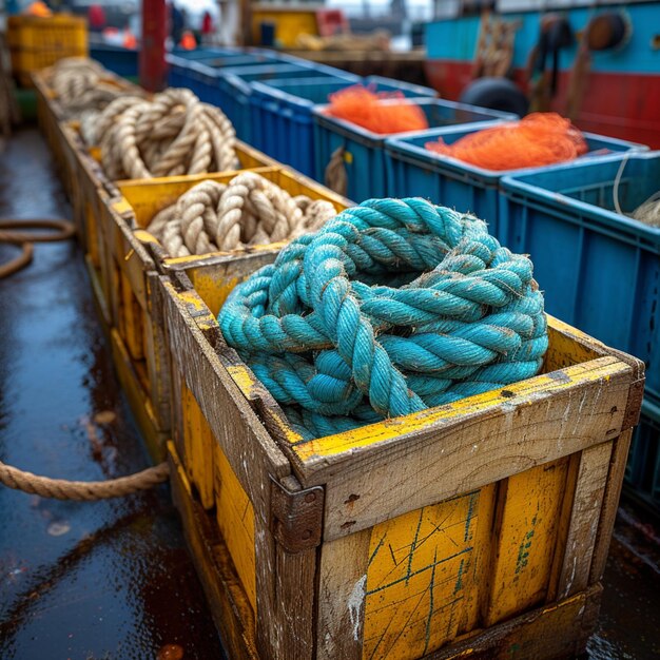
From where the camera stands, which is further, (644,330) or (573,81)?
(573,81)

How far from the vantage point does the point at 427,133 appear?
4.80 metres

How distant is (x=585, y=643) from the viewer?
7.44 feet

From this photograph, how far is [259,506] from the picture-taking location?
1.64 meters

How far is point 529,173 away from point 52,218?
4767 millimetres

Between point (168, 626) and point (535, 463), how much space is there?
1.43m

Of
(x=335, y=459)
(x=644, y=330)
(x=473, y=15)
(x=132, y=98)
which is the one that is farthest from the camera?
(x=473, y=15)

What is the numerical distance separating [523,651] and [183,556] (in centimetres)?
132

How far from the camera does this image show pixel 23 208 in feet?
23.5

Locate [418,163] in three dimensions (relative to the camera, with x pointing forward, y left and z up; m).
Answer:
(4.25, -0.54, 1.01)

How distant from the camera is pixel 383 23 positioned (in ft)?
135

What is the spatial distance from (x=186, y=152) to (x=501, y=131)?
6.57 ft

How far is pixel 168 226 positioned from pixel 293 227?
0.57 metres

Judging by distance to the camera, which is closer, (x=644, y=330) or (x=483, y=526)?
(x=483, y=526)

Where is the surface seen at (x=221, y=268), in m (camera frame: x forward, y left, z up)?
(2.67, 0.41, 0.24)

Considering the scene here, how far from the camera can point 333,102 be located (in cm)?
589

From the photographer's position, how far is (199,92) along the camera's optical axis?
9617 mm

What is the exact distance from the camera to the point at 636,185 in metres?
4.13

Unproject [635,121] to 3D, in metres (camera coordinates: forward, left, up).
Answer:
(7.27, -3.19, 2.18)

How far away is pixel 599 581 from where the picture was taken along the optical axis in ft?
7.07

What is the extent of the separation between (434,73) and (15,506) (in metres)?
9.85

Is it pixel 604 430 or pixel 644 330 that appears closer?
pixel 604 430

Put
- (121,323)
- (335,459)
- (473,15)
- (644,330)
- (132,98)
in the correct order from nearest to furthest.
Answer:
(335,459) → (644,330) → (121,323) → (132,98) → (473,15)
